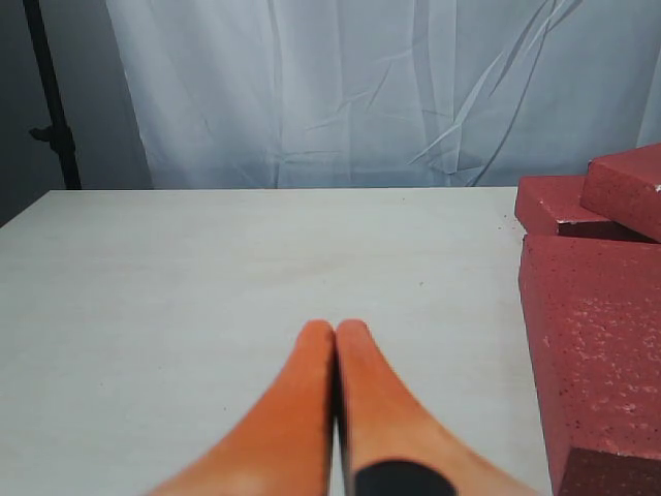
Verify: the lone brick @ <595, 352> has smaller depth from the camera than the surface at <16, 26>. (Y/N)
Y.

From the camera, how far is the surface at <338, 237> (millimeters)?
Close to 577 mm.

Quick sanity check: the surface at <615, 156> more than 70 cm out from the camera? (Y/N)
N.

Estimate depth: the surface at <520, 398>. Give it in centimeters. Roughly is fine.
Roughly 36 cm from the viewpoint.

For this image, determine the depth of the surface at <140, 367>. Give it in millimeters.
The depth is 398 mm.

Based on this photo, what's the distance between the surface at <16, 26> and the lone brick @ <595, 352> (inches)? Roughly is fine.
Around 31 in.

